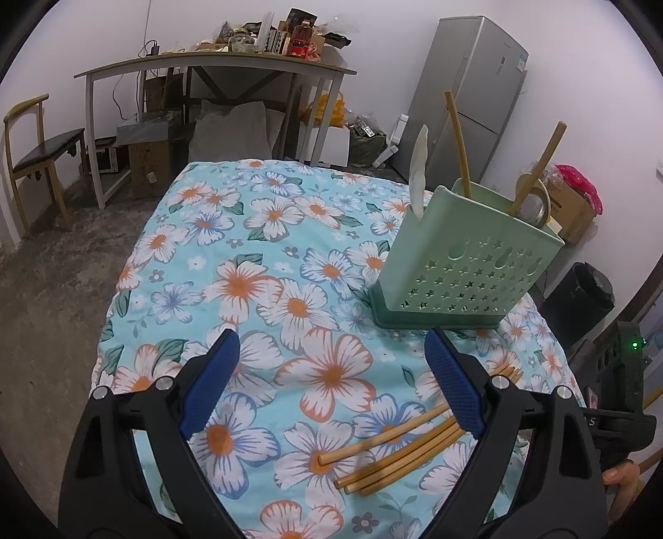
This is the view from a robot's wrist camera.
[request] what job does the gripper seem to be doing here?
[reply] probably putting wooden sticks or chopsticks into the holder
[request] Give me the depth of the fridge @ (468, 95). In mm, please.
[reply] 1366 millimetres
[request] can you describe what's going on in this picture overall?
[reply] a table with a blue floral cloth fills the middle of a cluttered room, with a green utensil holder and some loose wooden sticks on it. two black gripper fingers with blue pads reach in from the bottom. behind the table there's a grey fridge, a chair and a desk piled with odds and ends.
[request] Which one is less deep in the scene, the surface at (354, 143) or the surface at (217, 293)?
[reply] the surface at (217, 293)
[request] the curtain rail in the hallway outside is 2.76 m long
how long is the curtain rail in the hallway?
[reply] 2.76 m
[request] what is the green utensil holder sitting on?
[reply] it's on the table covered with the flowered cloth.
